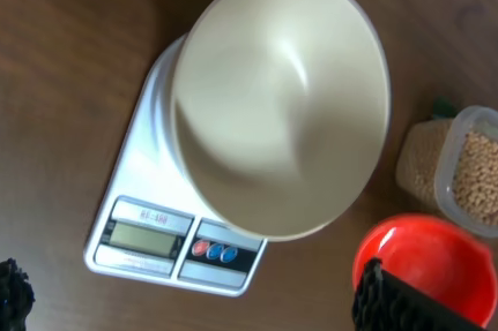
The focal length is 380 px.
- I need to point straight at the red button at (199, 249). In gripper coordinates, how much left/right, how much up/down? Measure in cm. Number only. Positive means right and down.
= +0.3, +13.7
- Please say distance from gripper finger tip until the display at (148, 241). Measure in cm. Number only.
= 20.7
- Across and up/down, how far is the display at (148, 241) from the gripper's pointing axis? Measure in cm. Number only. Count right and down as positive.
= -3.7, +11.9
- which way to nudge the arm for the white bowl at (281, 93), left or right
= right
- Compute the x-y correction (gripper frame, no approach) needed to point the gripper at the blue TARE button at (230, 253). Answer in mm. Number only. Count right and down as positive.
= +31, +148
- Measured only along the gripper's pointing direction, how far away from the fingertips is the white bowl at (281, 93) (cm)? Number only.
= 22.4
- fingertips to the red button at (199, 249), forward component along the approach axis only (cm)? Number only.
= 17.8
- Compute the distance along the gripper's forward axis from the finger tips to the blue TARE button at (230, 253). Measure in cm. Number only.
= 18.7
